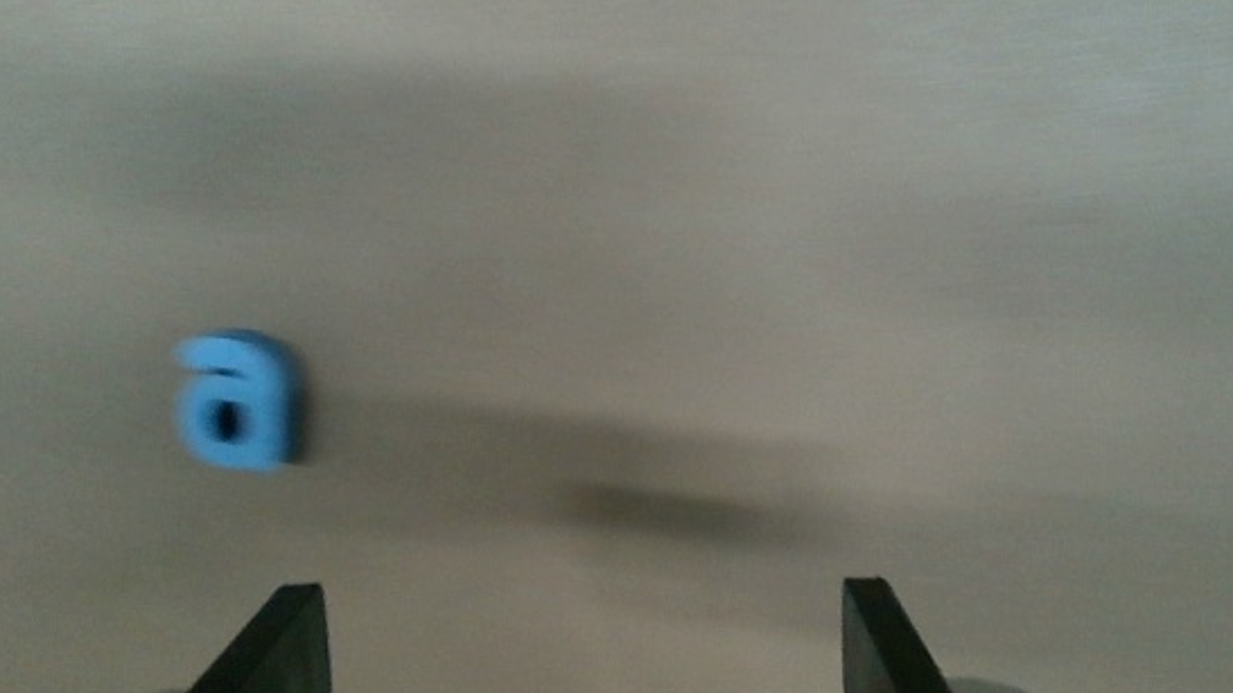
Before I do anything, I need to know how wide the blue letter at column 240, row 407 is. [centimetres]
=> Around 2.7 cm, I'd say.
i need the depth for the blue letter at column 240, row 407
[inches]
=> Looks like 8.3 in.
